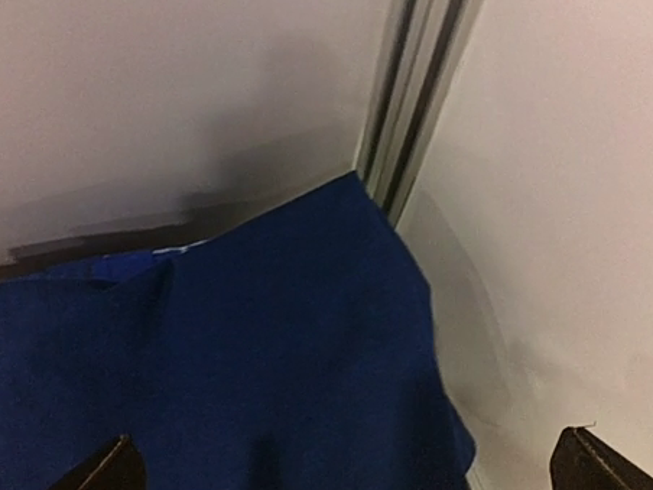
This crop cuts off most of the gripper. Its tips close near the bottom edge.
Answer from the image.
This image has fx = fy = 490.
**Question:** Please tell me the depth of the navy garment at (262, 362) as seen from the camera. Measure in cm. Roughly is fine.
**Answer:** 20 centimetres.

**Question:** Should the TCP slide left or right to align with the navy garment at (262, 362)?
**Answer:** Left.

**Question:** L/R offset to the blue plaid garment at (120, 266) from the tips, in cm? Roughly is fine.
**Answer:** Left by 12 centimetres.

**Question:** Compute the distance along the gripper's forward axis from the finger tips to the blue plaid garment at (120, 266). Measure in cm. Roughly is fine.
**Answer:** 14 centimetres.

